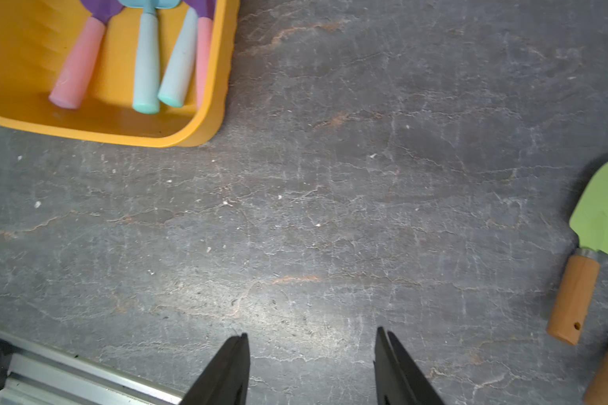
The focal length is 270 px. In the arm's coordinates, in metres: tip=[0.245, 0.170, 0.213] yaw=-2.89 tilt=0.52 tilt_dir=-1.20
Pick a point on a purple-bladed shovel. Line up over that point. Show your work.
Purple-bladed shovel: at (98, 0)
Spot straight below the gripper: (321, 266)
Gap right in the picture ≈ -0.259 m
Gap up in the picture ≈ 0.286 m
Picture right, in the arm's axes = (cos(yaw), sin(yaw)) = (cos(-2.89), sin(-2.89)) = (-0.969, -0.249)
Picture up, in the arm's axes = (-sin(yaw), cos(yaw)) = (0.249, -0.969)
Move = gap right · picture right + gap up · picture up = -0.259 · (-0.969, -0.249) + 0.286 · (0.249, -0.969) = (0.322, -0.213) m
New position = tip + move = (0.245, 0.170) + (0.322, -0.213) = (0.567, -0.043) m
Length of the move = √(0.322² + (-0.213)²) = 0.386 m
Lined up before the move (within 0.02 m)? 0.386 ≥ 0.02, so no
